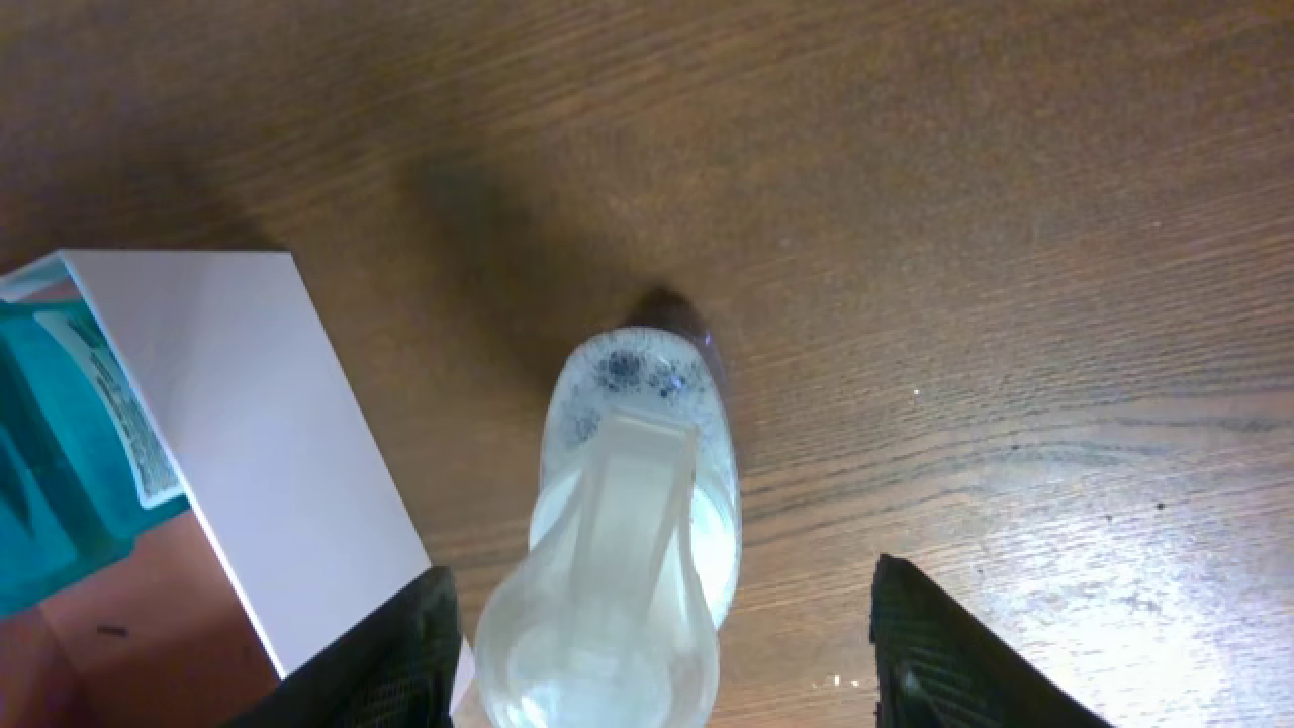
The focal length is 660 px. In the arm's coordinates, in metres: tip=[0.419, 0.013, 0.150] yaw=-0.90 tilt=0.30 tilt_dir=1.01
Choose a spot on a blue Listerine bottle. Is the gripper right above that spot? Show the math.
Blue Listerine bottle: pixel (91, 488)
Going straight down, the gripper lands at: (686, 394)
Offset right in the picture ≈ -0.140 m
Offset up in the picture ≈ -0.005 m
Picture right, in the arm's axes = (cos(yaw), sin(yaw)) = (cos(-0.90), sin(-0.90)) = (0.622, -0.783)
Picture up, in the arm's axes = (-sin(yaw), cos(yaw)) = (0.783, 0.622)
Move = offset right × picture right + offset up × picture up = -0.140 × (0.622, -0.783) + (-0.005) × (0.783, 0.622) = (-0.091, 0.107) m
New position = tip + move = (0.419, 0.013) + (-0.091, 0.107) = (0.328, 0.120) m
Length of the move = √((-0.091)² + 0.107²) = 0.140 m
Lined up (within 0.02 m)? 0.140 ≥ 0.02, so no
